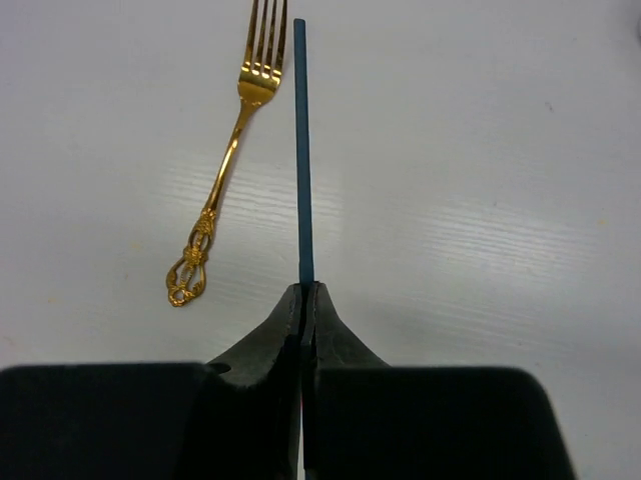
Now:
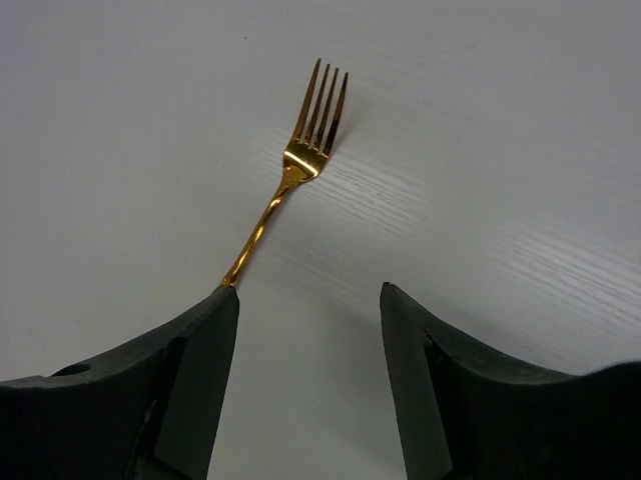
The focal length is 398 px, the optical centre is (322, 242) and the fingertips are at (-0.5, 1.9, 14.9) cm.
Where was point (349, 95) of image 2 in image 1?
[289, 18]
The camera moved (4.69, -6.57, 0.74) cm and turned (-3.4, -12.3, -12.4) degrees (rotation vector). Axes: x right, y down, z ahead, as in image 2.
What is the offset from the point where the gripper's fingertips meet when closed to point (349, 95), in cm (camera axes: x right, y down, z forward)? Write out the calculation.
Match in image 1: (289, 18)
Lens distortion: small
Without the rotation = (289, 18) rotated by (3.4, 12.3, 12.4) degrees = (429, -11)
Disparity in y = -11 - 95 = -106 px
Pixels from centre = -11 - 242 = -253 px
Depth = (focal length * move down - pixels from centre * move ahead) / disparity = (398 * (-6.57) - (-253) * 0.74) / (-106) = (-2614.86 - (-187.22)) / (-106) = -2427.64 / (-106) = 22.9 cm
Right of the camera = (x - centre x) * depth / focal length = (349 - 322) * 22.9 / 398 = 1.6 cm
Down from the camera = (y - centre y) * depth / focal length = (95 - 242) * 22.9 / 398 = -8.5 cm
From the fingertips = (right, down, depth) - fingertips = (1.6, -8.5, 22.9) - (-0.5, 1.9, 14.9) = (2.1, -10.4, 8.0) cm
Is that point where the fingertips would close? no
